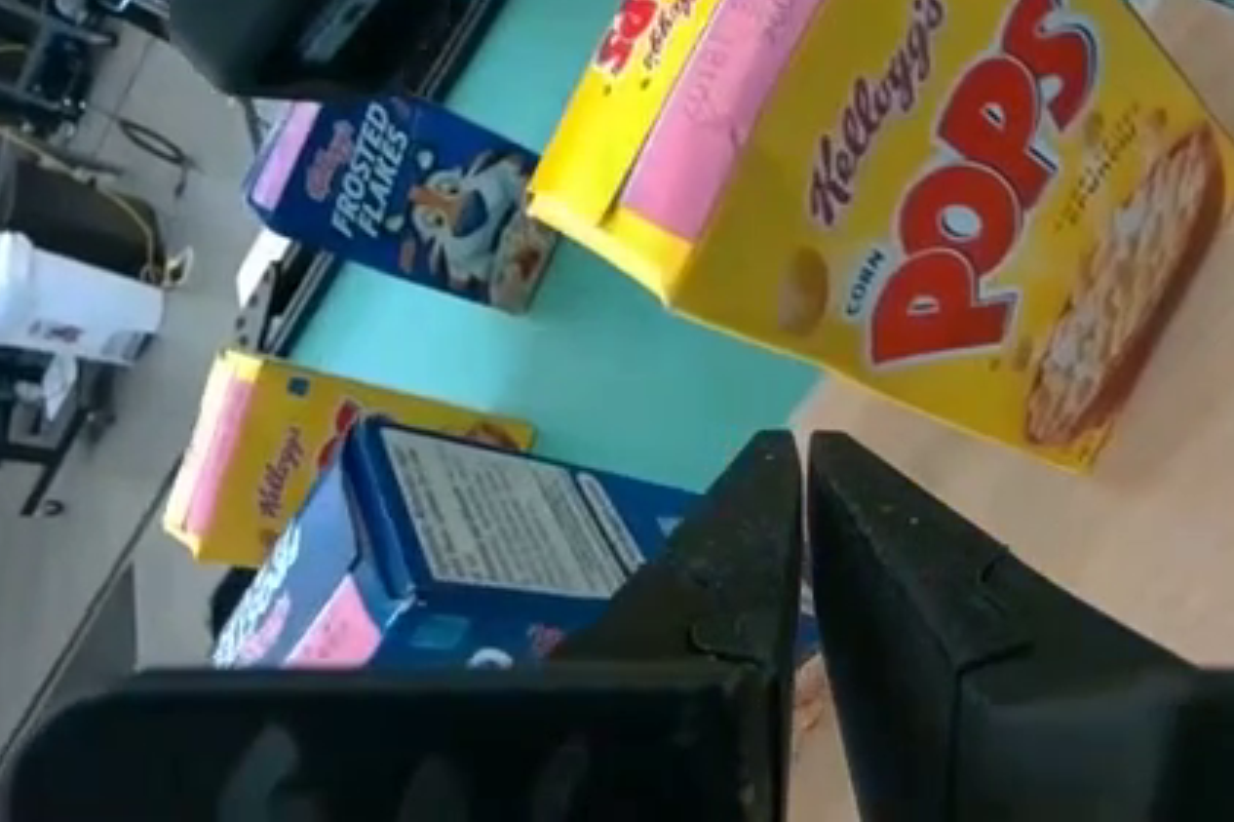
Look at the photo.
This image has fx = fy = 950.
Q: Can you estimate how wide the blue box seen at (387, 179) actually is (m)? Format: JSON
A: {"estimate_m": 0.073}
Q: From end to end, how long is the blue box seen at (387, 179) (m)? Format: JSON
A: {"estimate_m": 0.124}
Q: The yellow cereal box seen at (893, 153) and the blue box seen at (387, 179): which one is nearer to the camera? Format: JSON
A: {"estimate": "yellow cereal box"}
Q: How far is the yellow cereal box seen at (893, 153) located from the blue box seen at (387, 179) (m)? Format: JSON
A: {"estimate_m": 0.303}
